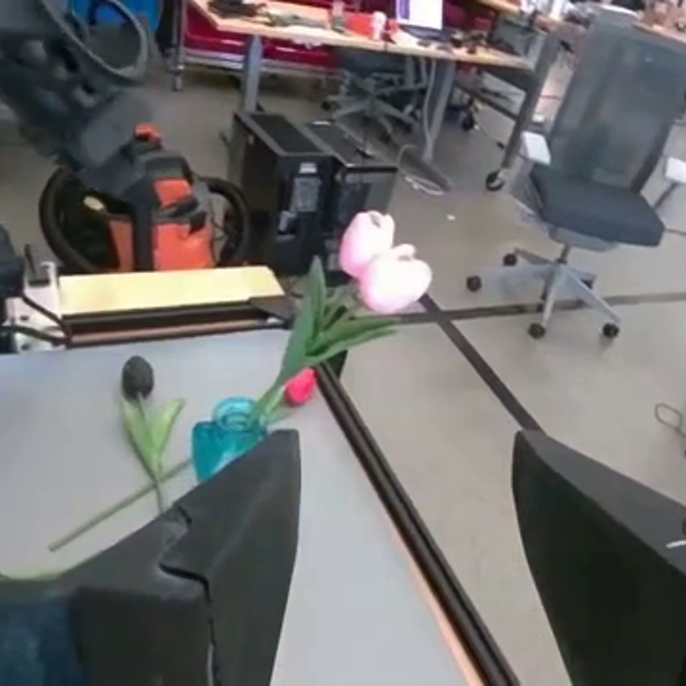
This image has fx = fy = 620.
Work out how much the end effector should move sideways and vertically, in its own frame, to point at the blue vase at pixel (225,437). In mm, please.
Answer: To center the blue vase at pixel (225,437) on the tool axis, the gripper moves 117 millimetres to the left and 202 millimetres down.
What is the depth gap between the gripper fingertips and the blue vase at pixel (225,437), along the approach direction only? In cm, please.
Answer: The blue vase at pixel (225,437) is 37 centimetres ahead.
